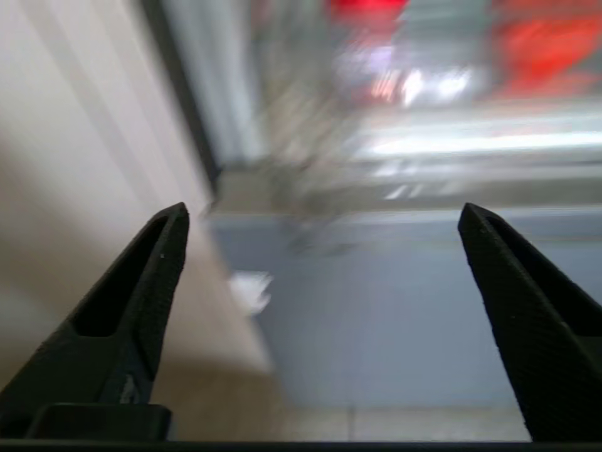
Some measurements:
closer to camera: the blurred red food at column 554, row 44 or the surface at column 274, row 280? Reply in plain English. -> The blurred red food at column 554, row 44.
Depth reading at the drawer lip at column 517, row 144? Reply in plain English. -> 353 millimetres, roughly.
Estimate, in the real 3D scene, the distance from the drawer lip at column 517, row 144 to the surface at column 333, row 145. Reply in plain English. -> 158 millimetres or so.
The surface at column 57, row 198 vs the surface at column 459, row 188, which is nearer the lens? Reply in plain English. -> Closer: the surface at column 459, row 188
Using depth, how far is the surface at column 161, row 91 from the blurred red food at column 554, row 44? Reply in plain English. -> Just about 306 millimetres.
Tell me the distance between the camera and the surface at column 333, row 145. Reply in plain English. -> I'd say 361 millimetres.
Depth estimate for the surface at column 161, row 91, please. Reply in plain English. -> Looks like 338 millimetres.
